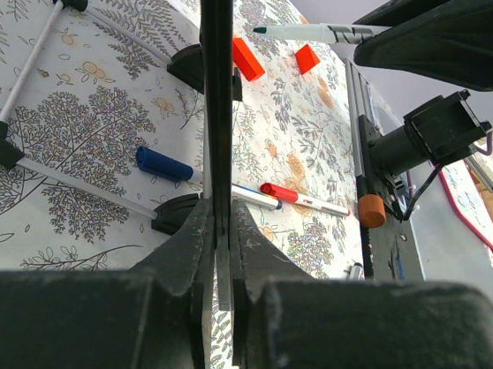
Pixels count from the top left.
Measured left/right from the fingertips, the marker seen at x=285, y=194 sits 56 millimeters to the right.
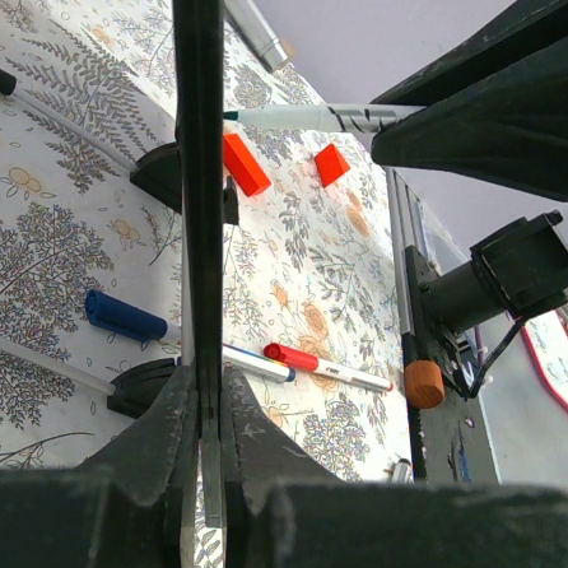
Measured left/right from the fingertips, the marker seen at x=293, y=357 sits 50 millimeters to the right.
